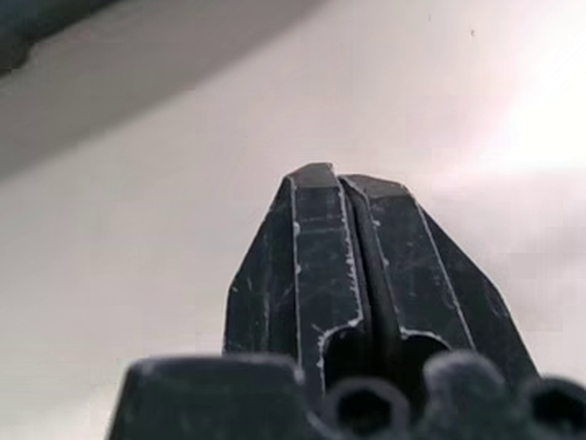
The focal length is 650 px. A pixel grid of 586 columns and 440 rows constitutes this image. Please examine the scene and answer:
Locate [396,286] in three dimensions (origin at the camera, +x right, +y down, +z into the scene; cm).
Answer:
(1.1, 0.7, 7.1)

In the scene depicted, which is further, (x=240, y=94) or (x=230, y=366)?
(x=240, y=94)

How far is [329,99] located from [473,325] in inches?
2.36

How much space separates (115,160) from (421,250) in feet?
0.182

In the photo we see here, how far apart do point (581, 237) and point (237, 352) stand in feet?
0.235

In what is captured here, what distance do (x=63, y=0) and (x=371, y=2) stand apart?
0.056 metres

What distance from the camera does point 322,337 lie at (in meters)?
0.065

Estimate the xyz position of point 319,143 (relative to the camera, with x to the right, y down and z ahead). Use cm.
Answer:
(0.5, -1.3, 11.3)

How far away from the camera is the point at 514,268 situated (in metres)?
0.109

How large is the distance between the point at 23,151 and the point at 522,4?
0.094 meters

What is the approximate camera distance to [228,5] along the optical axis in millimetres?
116

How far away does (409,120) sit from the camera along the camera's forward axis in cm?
11.7

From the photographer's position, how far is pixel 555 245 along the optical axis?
111 mm

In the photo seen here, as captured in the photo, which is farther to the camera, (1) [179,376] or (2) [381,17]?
(2) [381,17]

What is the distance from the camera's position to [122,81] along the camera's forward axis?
0.366ft

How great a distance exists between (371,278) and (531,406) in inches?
0.83

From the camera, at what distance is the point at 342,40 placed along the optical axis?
0.389 feet

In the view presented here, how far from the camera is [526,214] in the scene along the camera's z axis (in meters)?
0.112

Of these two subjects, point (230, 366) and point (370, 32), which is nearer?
point (230, 366)

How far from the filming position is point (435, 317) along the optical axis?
67mm

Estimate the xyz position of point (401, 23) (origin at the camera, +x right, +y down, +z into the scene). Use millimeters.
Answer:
(20, -37, 120)
